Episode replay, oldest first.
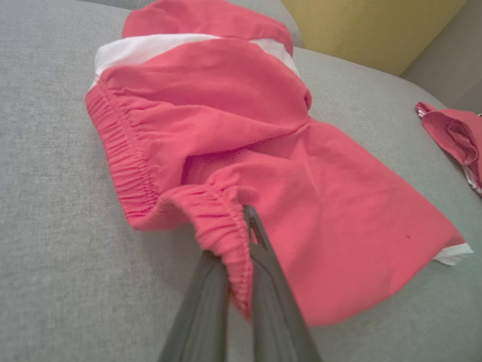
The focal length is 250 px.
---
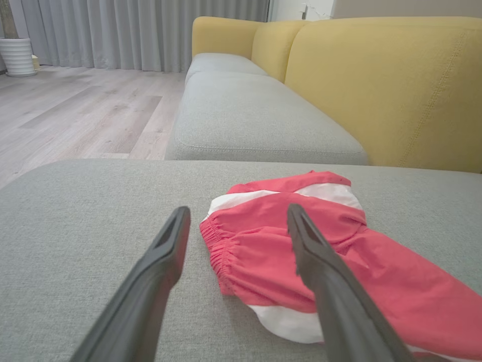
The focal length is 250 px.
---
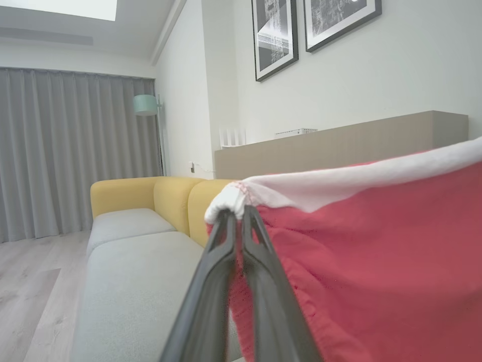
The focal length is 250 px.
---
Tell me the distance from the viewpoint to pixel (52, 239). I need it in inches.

112.0 inches

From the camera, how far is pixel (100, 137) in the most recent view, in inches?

131.4 inches

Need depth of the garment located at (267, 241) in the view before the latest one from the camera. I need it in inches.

8.3 inches

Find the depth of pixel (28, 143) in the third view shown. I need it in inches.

114.6 inches

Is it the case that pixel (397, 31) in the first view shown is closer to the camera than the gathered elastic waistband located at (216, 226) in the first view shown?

no

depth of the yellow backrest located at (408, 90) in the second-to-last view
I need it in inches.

24.8 inches

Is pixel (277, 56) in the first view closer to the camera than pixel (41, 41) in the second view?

yes

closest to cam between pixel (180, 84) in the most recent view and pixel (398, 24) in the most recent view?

pixel (398, 24) in the most recent view

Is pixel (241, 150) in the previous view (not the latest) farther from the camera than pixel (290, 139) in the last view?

no

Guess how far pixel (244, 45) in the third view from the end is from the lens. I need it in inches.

6.3 inches

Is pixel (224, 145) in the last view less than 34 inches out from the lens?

no

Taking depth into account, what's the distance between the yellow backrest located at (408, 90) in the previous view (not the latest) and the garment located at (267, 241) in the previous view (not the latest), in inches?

25.5 inches

